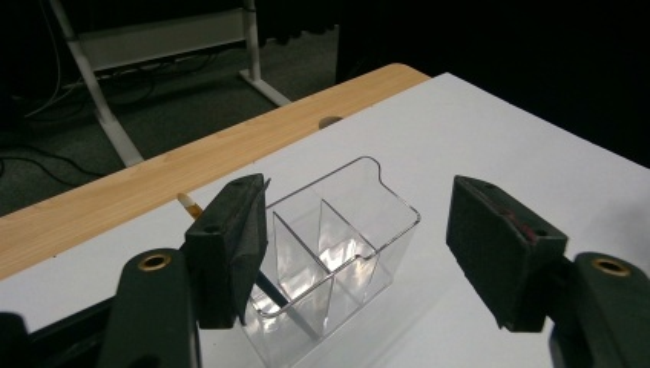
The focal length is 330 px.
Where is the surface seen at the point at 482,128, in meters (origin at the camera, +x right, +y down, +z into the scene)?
(0.222, -0.080, 0.469)

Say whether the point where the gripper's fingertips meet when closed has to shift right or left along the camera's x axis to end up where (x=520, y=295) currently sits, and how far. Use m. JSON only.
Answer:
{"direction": "right", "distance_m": 0.032}

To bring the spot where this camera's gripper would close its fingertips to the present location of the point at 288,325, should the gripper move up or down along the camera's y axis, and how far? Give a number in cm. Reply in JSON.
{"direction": "down", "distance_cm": 7.0}

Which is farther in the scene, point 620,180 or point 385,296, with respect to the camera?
point 620,180

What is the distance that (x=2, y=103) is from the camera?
1.11m

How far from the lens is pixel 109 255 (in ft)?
0.94

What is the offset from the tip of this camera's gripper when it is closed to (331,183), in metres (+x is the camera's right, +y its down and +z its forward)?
(-0.005, -0.008, 0.123)

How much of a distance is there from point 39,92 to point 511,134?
195.6 centimetres

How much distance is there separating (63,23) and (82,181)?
570 millimetres

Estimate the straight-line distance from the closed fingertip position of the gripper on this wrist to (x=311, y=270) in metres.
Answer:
0.10

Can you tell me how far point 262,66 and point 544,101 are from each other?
167.0cm

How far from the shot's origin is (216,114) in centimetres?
162.7

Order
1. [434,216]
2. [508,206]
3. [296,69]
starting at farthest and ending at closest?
[296,69]
[434,216]
[508,206]

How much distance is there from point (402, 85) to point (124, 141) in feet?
4.09

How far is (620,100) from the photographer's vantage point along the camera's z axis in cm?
55.7

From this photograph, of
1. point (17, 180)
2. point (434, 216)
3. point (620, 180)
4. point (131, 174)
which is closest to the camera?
point (434, 216)

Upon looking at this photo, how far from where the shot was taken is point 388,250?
22.1 centimetres

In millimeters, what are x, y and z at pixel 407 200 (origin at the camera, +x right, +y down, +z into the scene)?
(89, 17, 362)

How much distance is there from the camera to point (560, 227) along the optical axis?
0.35 m

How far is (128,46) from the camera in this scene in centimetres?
136.4

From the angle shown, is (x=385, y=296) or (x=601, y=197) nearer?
(x=385, y=296)

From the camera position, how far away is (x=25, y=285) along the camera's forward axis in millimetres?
264

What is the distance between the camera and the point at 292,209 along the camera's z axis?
0.22m

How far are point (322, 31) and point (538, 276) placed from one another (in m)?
2.61

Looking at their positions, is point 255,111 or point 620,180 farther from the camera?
point 255,111

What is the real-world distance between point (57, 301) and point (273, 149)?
26.5 centimetres

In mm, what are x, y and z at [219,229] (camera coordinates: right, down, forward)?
(-22, 9, 70)
